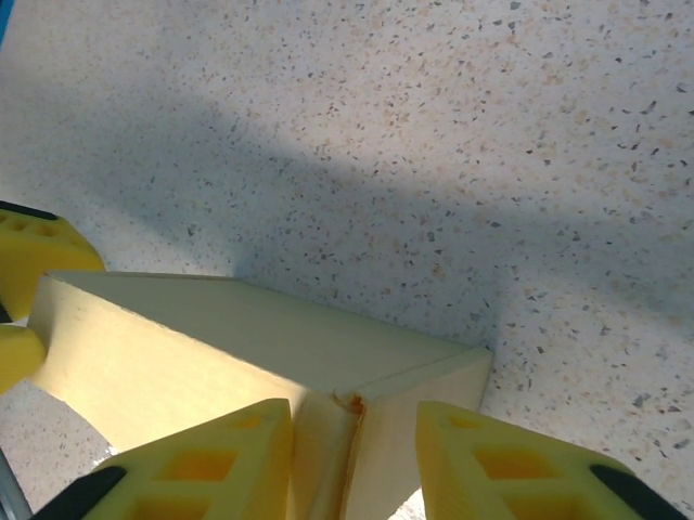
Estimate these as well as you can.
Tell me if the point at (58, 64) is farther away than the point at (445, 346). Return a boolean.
True
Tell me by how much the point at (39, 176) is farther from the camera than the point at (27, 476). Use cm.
5.4 centimeters
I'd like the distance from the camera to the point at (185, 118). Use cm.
29.8 centimeters
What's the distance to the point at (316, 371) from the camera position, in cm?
10.7 centimeters
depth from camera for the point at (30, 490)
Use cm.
35.6 centimeters
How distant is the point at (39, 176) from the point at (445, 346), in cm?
44.1 centimeters
